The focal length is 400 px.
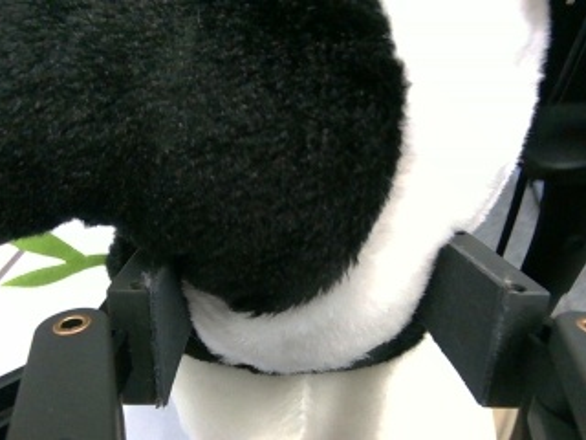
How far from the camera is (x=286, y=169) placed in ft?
0.212

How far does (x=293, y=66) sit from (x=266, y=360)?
0.209 feet

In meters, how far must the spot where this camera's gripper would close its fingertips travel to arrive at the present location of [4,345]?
0.231

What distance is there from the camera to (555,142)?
35.6 cm

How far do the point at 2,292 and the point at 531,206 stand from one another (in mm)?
1391

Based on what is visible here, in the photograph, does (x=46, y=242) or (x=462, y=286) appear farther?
(x=46, y=242)

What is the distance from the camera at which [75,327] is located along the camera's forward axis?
0.203 feet

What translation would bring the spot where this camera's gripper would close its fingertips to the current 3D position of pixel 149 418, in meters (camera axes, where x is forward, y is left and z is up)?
(0.100, 0.083, -0.102)

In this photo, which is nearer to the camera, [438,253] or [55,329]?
[55,329]

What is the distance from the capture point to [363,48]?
0.203 ft

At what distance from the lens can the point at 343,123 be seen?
0.209 ft

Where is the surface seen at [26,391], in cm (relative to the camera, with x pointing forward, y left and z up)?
(4.8, 3.4, -2.2)

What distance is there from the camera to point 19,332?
0.242 meters

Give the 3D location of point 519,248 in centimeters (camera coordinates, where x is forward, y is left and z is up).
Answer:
(115.6, -63.8, -8.0)

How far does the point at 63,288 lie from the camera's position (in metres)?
0.265

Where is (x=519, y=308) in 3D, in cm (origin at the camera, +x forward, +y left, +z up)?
(6.9, -3.8, -1.5)

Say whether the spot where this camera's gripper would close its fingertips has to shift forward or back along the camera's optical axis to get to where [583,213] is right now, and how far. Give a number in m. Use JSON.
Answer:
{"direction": "forward", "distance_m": 0.304}

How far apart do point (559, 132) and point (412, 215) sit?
36.2cm

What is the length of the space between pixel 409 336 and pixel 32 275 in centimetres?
27.3

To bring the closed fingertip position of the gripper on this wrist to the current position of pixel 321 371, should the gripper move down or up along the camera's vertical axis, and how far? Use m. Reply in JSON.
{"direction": "down", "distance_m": 0.029}

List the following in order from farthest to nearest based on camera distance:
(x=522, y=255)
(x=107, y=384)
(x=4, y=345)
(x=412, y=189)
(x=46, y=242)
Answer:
1. (x=522, y=255)
2. (x=46, y=242)
3. (x=4, y=345)
4. (x=412, y=189)
5. (x=107, y=384)

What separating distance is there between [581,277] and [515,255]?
17.0 centimetres

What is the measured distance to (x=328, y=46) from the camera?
61 mm

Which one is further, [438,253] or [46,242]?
[46,242]

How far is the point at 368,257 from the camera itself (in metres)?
0.082

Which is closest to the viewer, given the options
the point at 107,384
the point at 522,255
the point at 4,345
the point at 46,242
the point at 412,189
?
the point at 107,384

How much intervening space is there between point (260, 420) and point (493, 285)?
6.7 cm
